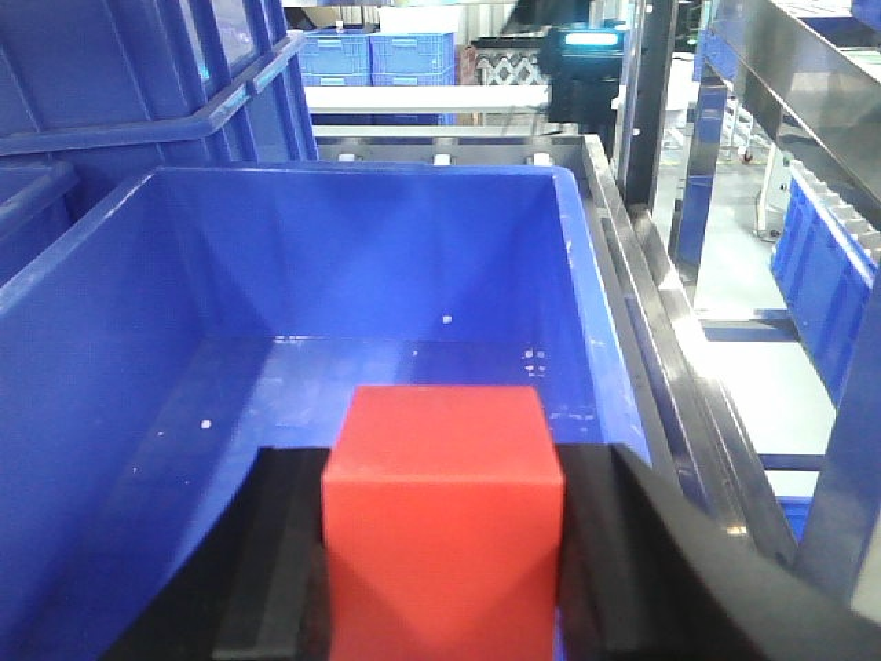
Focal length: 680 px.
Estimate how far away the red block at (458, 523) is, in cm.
9.8
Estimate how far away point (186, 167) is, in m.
0.55
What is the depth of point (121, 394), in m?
0.49
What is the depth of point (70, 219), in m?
0.58
